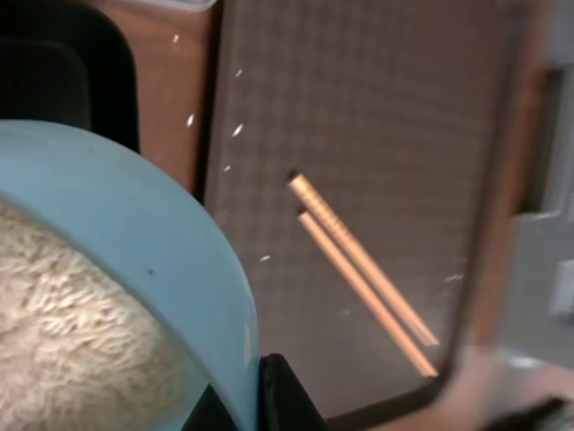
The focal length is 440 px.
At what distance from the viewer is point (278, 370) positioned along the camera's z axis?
3.22 inches

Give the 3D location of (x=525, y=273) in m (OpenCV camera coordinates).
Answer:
(0.249, 0.061, 0.476)

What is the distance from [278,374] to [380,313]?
31.0 centimetres

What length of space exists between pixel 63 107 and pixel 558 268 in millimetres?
465

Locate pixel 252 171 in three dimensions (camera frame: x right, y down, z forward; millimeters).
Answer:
(-22, -27, 270)

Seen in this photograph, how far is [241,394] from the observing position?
6.9 centimetres

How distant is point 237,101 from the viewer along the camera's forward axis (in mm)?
255

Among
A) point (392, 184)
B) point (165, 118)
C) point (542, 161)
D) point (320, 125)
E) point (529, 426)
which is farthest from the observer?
point (529, 426)

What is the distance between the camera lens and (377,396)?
39.4 cm

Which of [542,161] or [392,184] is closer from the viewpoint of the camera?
[392,184]

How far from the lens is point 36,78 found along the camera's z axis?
19.0 cm

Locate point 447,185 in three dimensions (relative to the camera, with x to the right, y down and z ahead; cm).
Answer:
(14.0, -2.6, 39.6)

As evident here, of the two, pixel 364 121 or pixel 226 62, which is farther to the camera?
pixel 364 121

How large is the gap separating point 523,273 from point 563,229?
0.198ft

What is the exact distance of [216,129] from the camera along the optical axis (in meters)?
0.25

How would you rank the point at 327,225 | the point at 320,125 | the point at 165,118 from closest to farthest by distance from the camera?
the point at 165,118
the point at 320,125
the point at 327,225

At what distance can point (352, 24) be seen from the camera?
29.8 cm

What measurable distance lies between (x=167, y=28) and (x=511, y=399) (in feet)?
1.94

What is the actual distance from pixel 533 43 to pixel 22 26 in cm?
44.2

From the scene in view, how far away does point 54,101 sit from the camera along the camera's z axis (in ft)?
0.64

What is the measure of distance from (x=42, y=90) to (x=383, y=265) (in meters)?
0.28

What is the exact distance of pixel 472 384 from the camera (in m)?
0.50

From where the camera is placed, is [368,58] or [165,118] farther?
[368,58]
